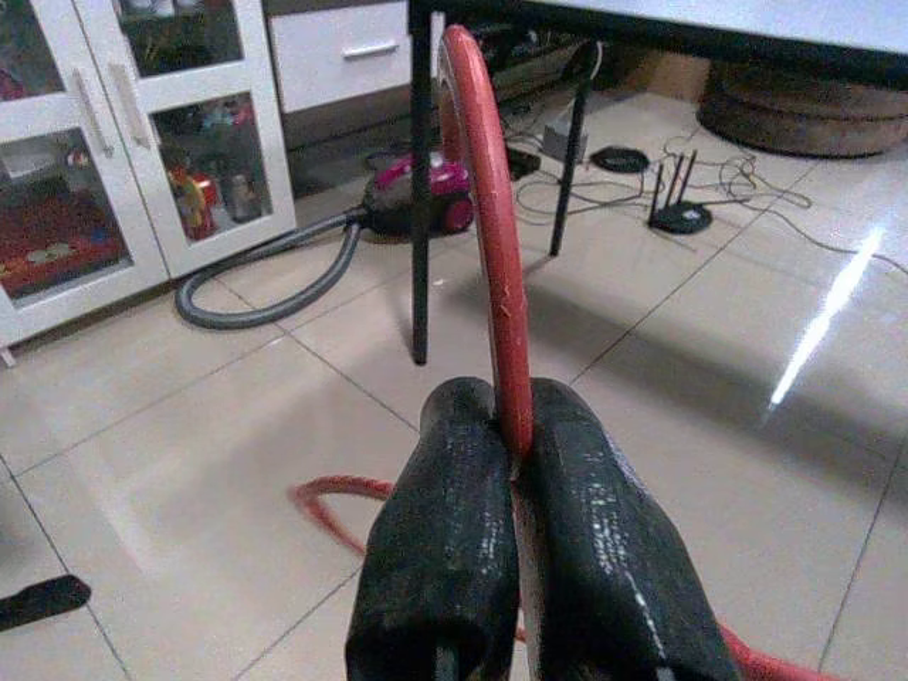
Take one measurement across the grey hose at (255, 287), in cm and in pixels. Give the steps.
Actual size: about 41.5 cm
Endpoints: (184, 318), (356, 245)
Apparent size = sqrt((356 - 184)^2 + (318 - 245)^2) = 187 px
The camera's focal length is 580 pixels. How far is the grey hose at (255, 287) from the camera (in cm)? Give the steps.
Depth = focal length * actual size / apparent size = 580 * 41.5 / 187 = 128.7 cm
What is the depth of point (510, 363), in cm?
7.3
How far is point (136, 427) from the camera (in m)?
1.001
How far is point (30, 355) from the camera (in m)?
1.123
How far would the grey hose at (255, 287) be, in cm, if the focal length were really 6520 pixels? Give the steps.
Depth = focal length * actual size / apparent size = 6520 * 41.5 / 187 = 1447.0 cm
